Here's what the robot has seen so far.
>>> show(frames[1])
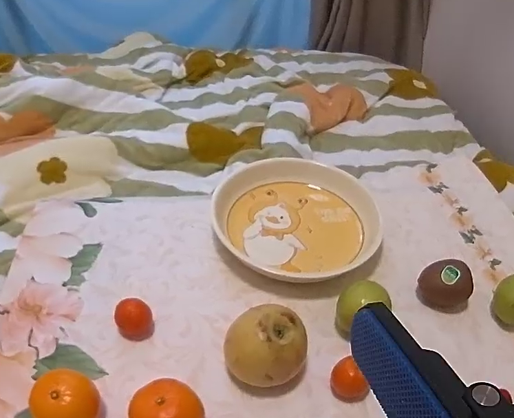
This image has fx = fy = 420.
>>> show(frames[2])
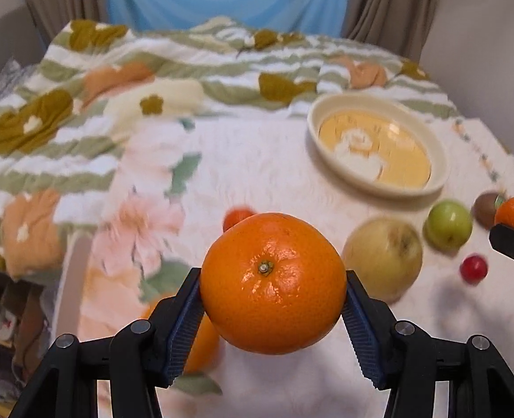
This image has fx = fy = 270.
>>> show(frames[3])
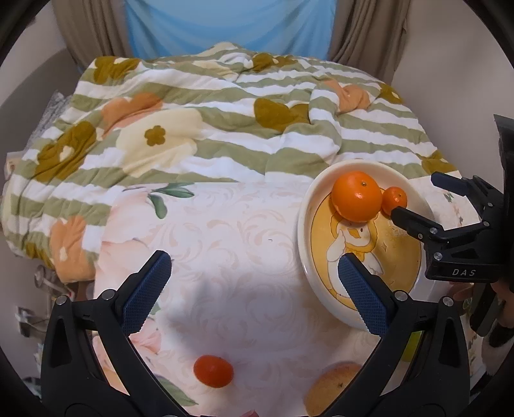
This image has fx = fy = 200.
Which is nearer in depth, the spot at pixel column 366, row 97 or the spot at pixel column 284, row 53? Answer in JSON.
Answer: {"result": "spot at pixel column 366, row 97"}
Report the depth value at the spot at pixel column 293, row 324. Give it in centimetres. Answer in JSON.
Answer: {"result_cm": 16.0}
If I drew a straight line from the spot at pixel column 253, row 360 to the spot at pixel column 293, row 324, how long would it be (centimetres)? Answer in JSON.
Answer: {"result_cm": 5.5}
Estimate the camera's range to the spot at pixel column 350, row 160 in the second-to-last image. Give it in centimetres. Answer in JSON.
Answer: {"result_cm": 31.7}
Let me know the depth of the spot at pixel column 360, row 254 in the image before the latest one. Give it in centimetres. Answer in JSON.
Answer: {"result_cm": 19.9}
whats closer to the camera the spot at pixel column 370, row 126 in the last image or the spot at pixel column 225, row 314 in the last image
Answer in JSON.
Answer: {"result": "spot at pixel column 225, row 314 in the last image"}
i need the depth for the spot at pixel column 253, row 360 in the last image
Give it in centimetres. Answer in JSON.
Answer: {"result_cm": 14.0}
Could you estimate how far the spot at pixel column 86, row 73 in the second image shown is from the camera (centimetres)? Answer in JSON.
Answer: {"result_cm": 67.6}
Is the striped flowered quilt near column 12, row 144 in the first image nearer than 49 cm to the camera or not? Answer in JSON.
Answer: {"result": false}
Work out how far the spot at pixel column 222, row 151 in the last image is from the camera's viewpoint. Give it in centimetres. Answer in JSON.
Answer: {"result_cm": 50.0}
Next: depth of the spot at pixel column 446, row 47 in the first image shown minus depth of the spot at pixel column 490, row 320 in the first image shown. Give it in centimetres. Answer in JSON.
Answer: {"result_cm": 92.8}
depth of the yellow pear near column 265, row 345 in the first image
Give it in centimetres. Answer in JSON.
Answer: {"result_cm": 32.3}
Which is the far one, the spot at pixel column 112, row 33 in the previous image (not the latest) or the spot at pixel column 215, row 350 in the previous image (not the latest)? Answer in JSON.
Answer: {"result": "spot at pixel column 112, row 33 in the previous image (not the latest)"}
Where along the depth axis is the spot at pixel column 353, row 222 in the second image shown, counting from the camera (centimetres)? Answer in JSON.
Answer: {"result_cm": 26.9}
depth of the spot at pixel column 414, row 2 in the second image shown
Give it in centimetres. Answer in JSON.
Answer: {"result_cm": 95.6}
